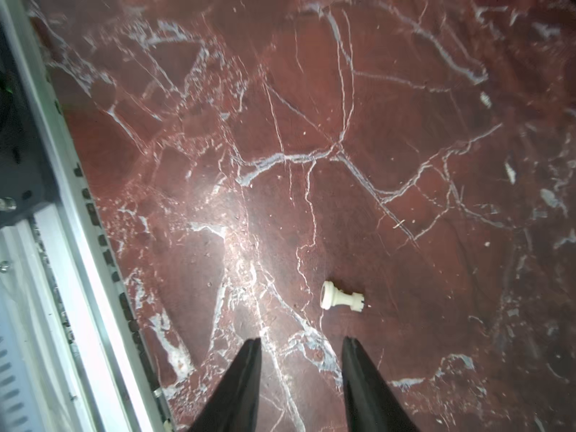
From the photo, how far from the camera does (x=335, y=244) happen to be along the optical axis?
177mm

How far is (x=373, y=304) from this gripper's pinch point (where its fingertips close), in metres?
0.095

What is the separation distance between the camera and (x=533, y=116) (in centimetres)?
15.5

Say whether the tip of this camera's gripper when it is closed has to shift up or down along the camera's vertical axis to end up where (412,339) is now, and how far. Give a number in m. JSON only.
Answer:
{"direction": "down", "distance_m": 0.031}

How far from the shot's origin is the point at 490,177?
0.522 ft

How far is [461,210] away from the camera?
0.162 meters

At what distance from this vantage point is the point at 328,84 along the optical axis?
18.1 centimetres

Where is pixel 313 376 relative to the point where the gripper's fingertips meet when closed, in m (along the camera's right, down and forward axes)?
(0.014, 0.059, 0.082)

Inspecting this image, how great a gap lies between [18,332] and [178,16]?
0.281m

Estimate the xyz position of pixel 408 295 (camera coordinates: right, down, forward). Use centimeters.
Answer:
(8.5, 5.2, 16.7)

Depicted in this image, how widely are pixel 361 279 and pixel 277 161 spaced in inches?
4.04

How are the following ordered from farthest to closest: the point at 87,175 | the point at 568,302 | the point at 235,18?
the point at 87,175
the point at 235,18
the point at 568,302

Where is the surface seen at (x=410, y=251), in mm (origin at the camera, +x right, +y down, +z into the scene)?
(87, 23, 168)

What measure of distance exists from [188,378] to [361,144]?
0.702 feet

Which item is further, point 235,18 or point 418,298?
point 235,18

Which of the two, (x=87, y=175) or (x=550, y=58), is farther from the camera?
(x=87, y=175)

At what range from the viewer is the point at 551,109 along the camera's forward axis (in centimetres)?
15.3

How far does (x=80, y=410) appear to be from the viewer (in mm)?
208

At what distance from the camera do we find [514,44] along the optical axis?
15.8cm

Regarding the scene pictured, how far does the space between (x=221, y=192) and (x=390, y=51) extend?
160 mm

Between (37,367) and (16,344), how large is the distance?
0.087 ft

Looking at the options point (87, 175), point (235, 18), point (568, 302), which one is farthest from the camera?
point (87, 175)

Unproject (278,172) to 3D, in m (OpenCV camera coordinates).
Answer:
(-0.007, -0.031, 0.186)

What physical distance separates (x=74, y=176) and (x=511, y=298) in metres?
0.353

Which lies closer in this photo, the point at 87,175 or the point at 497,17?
the point at 497,17

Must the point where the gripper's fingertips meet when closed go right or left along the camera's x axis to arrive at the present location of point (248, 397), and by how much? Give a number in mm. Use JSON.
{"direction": "left", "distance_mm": 17}

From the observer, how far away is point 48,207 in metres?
0.220
